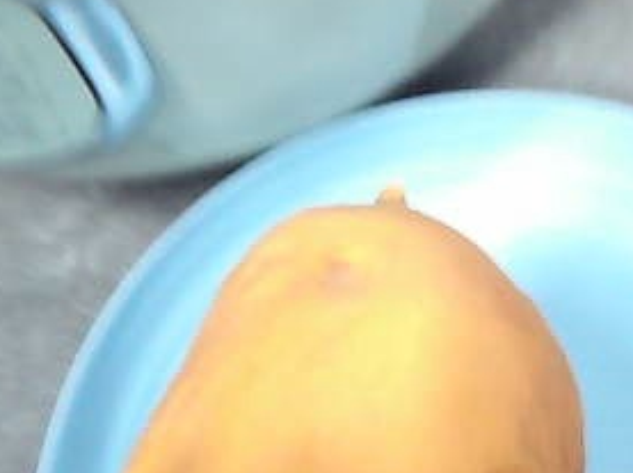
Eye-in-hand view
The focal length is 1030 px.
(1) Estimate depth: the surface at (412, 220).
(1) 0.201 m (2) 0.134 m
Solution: (2) 0.134 m
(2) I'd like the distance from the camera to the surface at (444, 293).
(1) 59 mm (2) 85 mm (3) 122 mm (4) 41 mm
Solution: (3) 122 mm
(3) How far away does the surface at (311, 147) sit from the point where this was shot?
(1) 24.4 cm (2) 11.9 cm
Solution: (1) 24.4 cm
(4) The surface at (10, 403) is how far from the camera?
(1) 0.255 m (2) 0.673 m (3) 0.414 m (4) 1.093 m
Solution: (1) 0.255 m
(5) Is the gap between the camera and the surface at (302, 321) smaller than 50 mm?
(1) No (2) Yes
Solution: (1) No
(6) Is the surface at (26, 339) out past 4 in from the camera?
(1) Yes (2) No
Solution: (1) Yes
